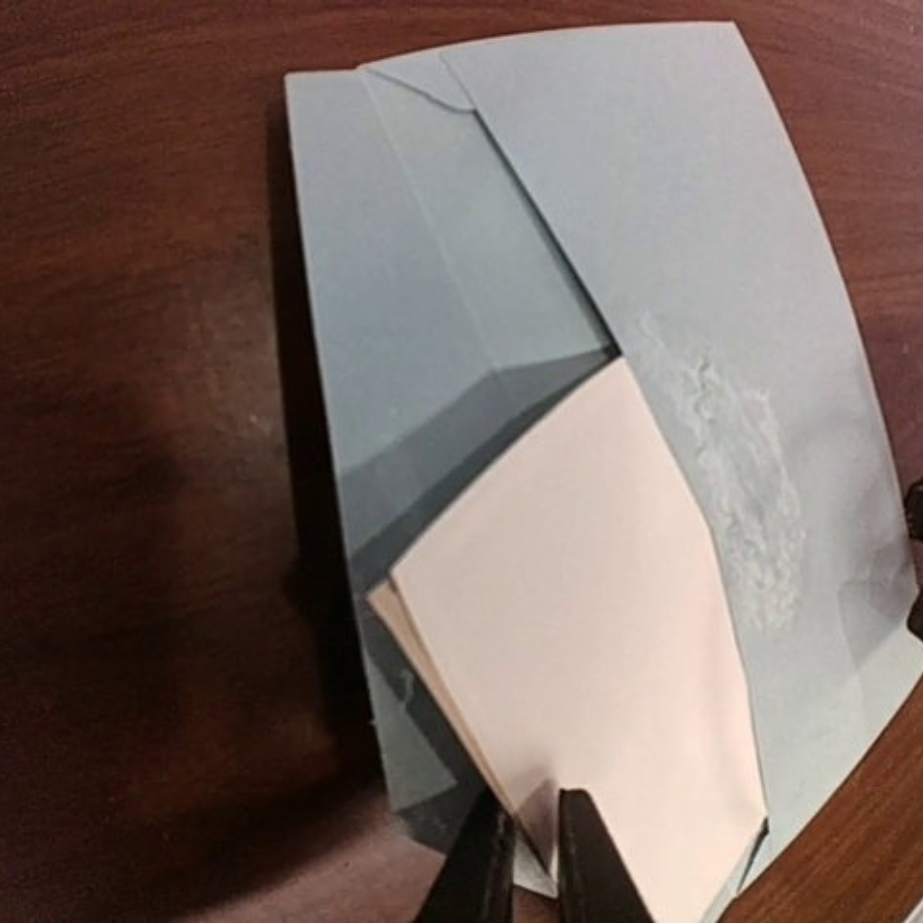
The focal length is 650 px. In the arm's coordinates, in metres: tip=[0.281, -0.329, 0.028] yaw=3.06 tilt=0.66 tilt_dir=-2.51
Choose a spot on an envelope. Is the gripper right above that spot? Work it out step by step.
Envelope: at (533, 206)
Where the gripper would land: (522, 804)
Error right in the image ≈ 0.010 m
Error up in the image ≈ 0.103 m
Image right, in the arm's axes = (cos(yaw), sin(yaw)) = (cos(3.06), sin(3.06)) = (-0.997, 0.082)
Image up, in the arm's axes = (-sin(yaw), cos(yaw)) = (-0.082, -0.997)
Move = error right × image right + error up × image up = 0.010 × (-0.997, 0.082) + 0.103 × (-0.082, -0.997) = (-0.018, -0.102) m
Goal = tip + move = (0.281, -0.329) + (-0.018, -0.102) = (0.263, -0.431) m
Distance to move = √((-0.018)² + (-0.102)²) = 0.104 m
Lined up (within 0.02 m)? 0.104 ≥ 0.02, so no
